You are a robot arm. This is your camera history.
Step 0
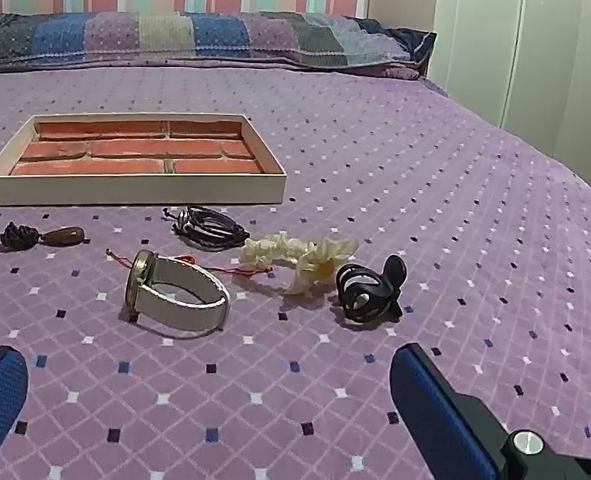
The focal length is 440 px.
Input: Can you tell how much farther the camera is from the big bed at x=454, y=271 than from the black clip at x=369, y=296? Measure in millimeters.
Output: 84
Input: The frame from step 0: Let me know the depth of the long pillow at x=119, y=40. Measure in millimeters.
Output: 1112
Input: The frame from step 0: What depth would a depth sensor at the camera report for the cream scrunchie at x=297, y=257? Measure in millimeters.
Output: 331
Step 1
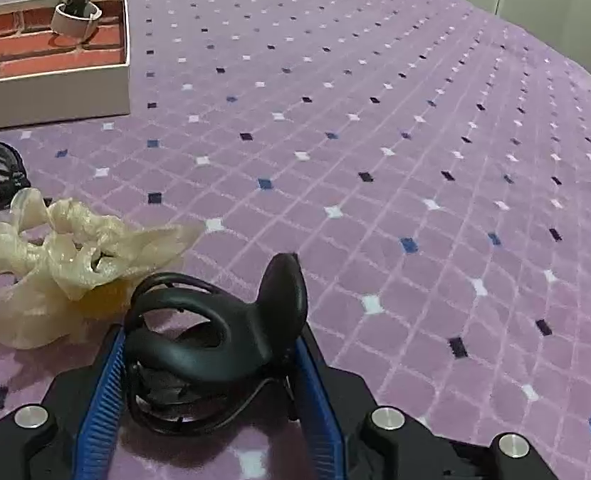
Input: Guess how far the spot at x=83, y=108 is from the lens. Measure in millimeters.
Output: 242
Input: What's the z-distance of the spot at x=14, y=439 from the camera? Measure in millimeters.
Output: 59
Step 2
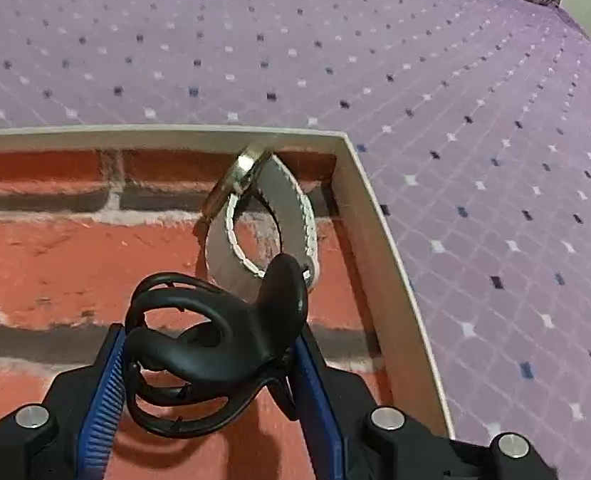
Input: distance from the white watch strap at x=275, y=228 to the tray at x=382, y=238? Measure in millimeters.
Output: 56
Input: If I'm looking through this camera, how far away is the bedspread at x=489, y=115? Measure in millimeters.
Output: 343
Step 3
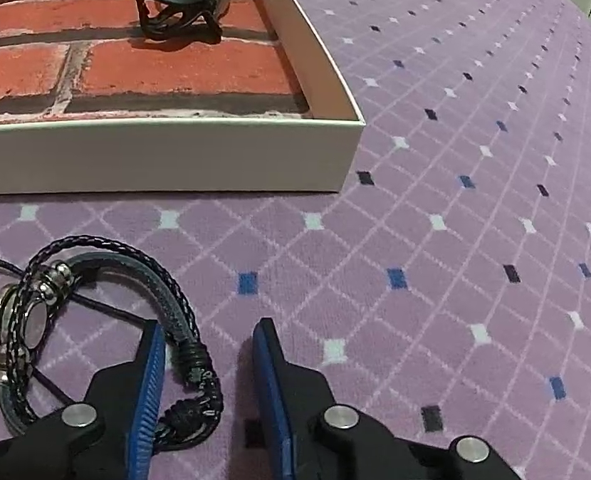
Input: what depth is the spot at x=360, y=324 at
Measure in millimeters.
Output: 139
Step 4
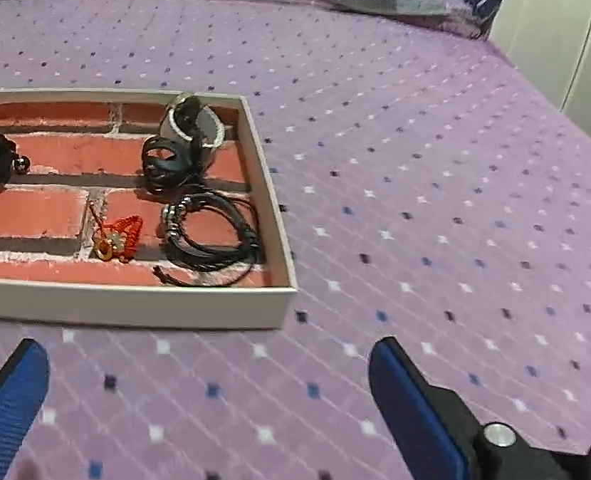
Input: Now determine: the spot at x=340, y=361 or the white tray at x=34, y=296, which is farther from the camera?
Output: spot at x=340, y=361
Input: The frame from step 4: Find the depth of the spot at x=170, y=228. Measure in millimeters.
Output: 279
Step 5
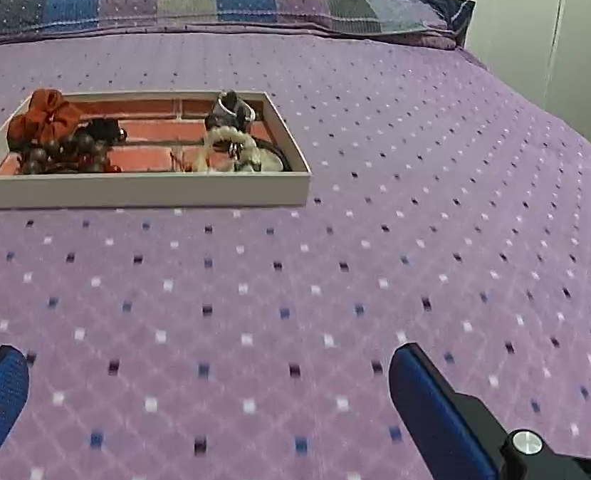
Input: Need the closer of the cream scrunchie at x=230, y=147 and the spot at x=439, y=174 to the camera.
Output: cream scrunchie at x=230, y=147
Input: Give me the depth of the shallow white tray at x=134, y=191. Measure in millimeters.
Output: 371
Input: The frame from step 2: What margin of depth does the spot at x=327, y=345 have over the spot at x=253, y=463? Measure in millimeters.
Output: 39
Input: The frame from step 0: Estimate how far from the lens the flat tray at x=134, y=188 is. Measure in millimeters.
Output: 431
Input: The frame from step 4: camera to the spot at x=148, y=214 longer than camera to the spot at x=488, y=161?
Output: No.
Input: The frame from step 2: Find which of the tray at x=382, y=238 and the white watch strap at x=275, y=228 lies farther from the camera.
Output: white watch strap
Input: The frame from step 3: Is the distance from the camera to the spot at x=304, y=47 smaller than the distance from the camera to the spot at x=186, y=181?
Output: No.
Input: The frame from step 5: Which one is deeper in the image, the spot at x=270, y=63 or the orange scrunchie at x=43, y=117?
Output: spot at x=270, y=63
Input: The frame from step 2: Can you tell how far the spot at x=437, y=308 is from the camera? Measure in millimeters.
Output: 201
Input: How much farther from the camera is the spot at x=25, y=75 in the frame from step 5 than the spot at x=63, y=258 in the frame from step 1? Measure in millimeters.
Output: 586
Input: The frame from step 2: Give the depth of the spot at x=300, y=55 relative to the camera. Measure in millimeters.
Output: 353
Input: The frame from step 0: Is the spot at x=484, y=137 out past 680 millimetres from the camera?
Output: Yes.
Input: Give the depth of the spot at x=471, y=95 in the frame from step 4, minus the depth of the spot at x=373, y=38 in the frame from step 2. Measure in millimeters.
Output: 259
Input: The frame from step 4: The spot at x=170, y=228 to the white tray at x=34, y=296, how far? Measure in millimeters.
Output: 104
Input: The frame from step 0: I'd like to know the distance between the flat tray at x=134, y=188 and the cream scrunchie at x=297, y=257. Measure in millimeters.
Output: 206
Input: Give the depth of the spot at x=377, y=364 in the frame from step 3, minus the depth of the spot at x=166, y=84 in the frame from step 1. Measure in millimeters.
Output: -161
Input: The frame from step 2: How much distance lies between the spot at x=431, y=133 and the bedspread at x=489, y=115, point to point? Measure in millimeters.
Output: 86
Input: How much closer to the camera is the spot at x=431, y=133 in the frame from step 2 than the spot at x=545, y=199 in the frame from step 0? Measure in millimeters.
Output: 332
